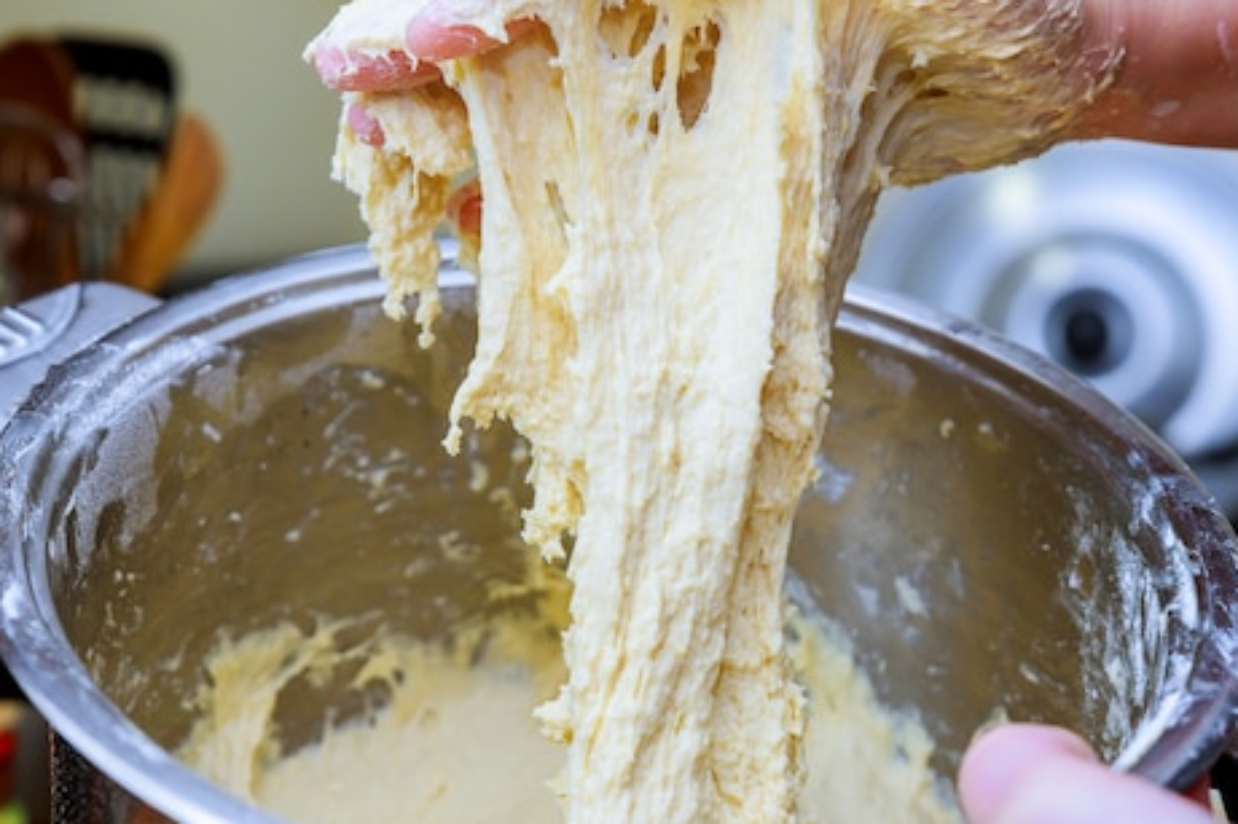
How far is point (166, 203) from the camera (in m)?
1.03
